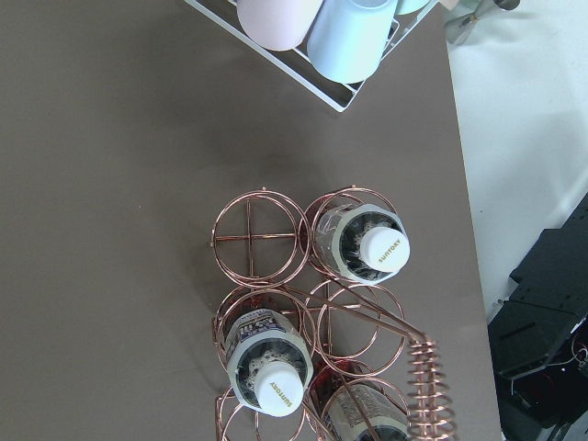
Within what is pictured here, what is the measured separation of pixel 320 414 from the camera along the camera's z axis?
0.399 meters

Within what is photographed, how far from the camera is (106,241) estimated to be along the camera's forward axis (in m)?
0.455

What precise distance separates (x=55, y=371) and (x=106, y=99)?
0.291m

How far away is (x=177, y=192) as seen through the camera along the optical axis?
0.471 metres

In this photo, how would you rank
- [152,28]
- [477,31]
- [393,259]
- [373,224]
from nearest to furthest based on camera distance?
[393,259], [373,224], [152,28], [477,31]

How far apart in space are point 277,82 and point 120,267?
0.271 m

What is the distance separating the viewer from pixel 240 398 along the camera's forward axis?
0.307 meters

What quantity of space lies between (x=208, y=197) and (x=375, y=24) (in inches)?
9.66

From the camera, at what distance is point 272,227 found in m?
0.491

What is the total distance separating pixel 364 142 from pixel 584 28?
49.7cm

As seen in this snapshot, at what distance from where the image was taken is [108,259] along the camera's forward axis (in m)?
0.455

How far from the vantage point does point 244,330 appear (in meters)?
0.333

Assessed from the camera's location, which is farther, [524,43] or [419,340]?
[524,43]

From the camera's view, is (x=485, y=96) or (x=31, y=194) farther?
(x=485, y=96)

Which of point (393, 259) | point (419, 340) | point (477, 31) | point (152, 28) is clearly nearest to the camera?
point (419, 340)

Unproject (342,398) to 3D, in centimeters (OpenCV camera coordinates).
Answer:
(4.2, 15.4, 37.4)

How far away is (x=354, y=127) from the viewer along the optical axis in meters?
0.514

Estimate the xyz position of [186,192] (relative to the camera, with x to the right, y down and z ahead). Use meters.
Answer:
(-0.120, -0.034, 0.473)

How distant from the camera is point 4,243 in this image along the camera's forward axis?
435 millimetres

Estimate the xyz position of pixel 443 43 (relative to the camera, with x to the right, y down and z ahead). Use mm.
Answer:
(189, -227, 541)

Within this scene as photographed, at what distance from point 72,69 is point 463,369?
0.570 meters

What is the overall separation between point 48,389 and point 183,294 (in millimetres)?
164

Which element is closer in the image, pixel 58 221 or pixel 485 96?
pixel 58 221
